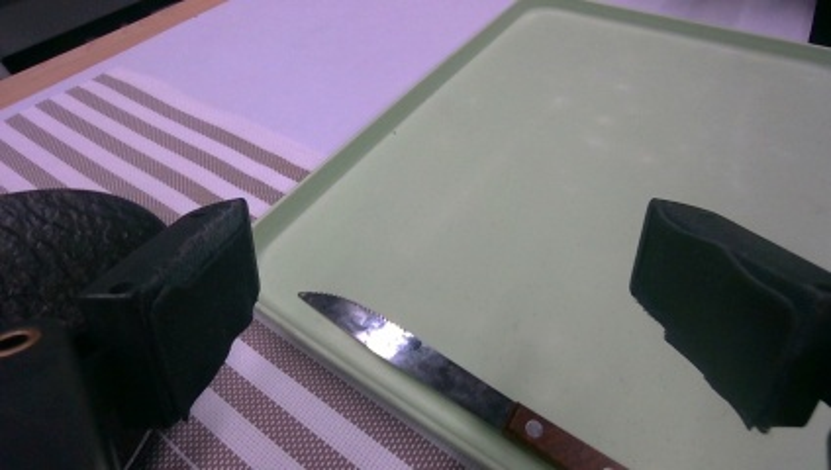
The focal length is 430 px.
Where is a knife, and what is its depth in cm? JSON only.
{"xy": [391, 341], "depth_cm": 18.6}
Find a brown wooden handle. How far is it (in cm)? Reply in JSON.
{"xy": [530, 427], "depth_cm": 15.7}
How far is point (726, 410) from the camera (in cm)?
16.5
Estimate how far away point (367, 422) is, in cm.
17.0
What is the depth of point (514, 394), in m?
0.171
